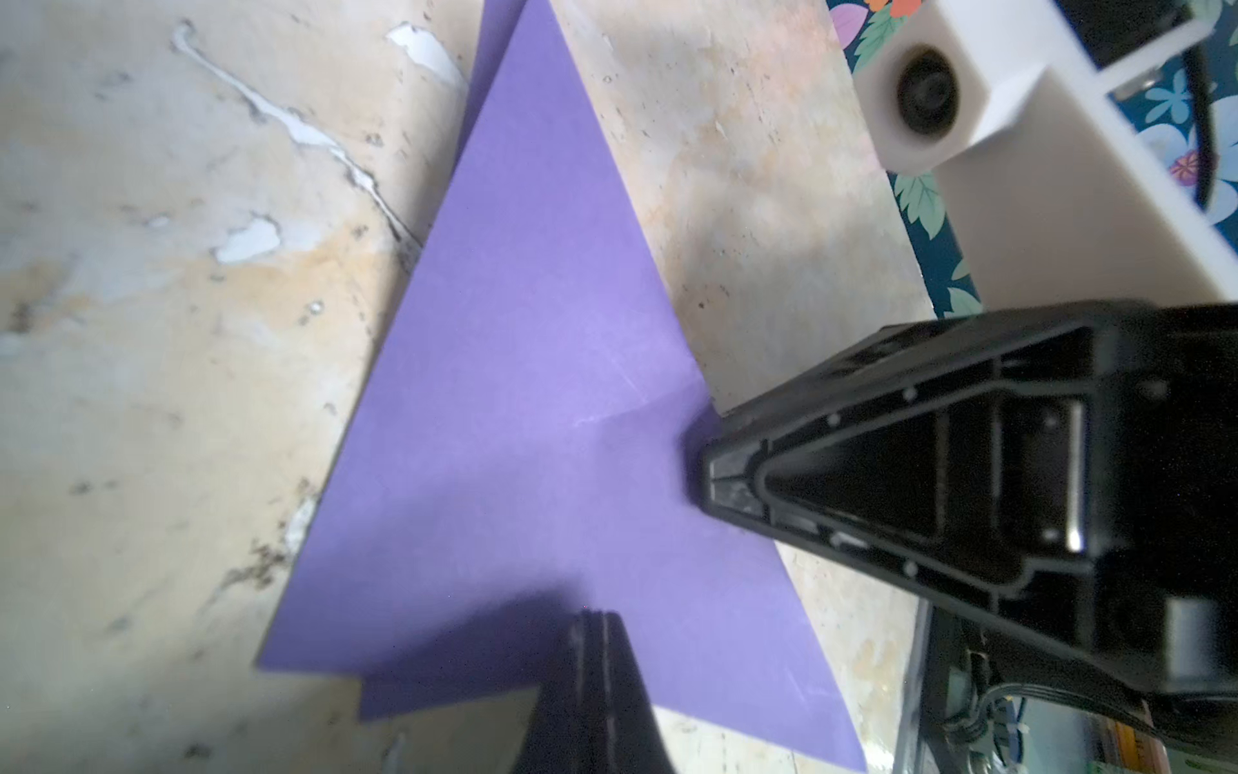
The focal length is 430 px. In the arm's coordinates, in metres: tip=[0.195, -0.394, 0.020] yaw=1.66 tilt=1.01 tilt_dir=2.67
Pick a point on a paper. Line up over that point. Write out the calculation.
Paper: at (537, 402)
Where the gripper would land: (574, 627)
Gap right in the picture ≈ -0.017 m
Gap up in the picture ≈ 0.048 m
Picture right, in the arm's axes = (cos(yaw), sin(yaw)) = (cos(1.66), sin(1.66)) = (-0.089, 0.996)
Picture up, in the arm's axes = (-sin(yaw), cos(yaw)) = (-0.996, -0.089)
Move = gap right × picture right + gap up × picture up = -0.017 × (-0.089, 0.996) + 0.048 × (-0.996, -0.089) = (-0.046, -0.021) m
New position = tip + move = (0.195, -0.394) + (-0.046, -0.021) = (0.149, -0.415) m
Distance to move = √((-0.046)² + (-0.021)²) = 0.051 m
Lined up to begin with (within 0.02 m)? 0.051 ≥ 0.02, so no
